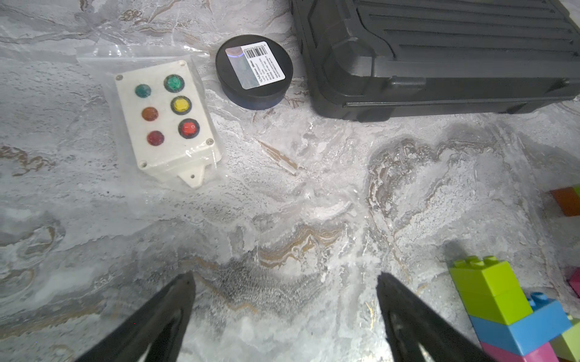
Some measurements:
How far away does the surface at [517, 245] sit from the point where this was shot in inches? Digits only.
9
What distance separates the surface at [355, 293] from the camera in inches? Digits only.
7
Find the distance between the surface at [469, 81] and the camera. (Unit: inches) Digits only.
8
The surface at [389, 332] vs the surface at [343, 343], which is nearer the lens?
surface at [389, 332]
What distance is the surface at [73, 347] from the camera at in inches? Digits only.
5
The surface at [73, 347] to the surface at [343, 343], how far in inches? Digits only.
8
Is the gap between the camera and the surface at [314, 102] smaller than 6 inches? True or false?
false
